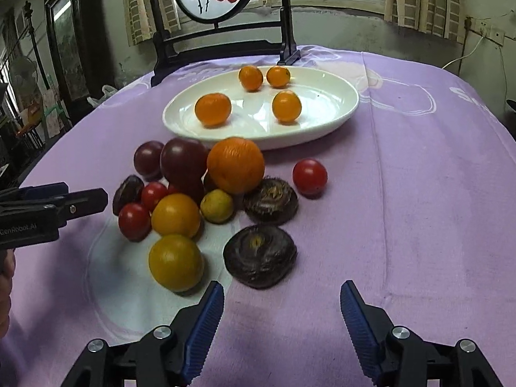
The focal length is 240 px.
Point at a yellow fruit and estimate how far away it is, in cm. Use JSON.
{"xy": [175, 260], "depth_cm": 13.5}
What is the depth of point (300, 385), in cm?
11.3
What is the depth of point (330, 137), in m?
0.26
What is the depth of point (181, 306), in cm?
14.7
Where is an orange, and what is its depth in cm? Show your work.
Position in the image: (234, 161)
Edge pixels: (213, 180), (259, 149)
Span in the image = √((259 - 213)² + (180 - 149)²) = 55 px
Physical span ≈ 4.0 cm
Depth = focal length · physical span / span in the image = 240 · 4.0 / 55 = 17.5 cm
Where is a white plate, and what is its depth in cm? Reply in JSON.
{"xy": [328, 99], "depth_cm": 30.9}
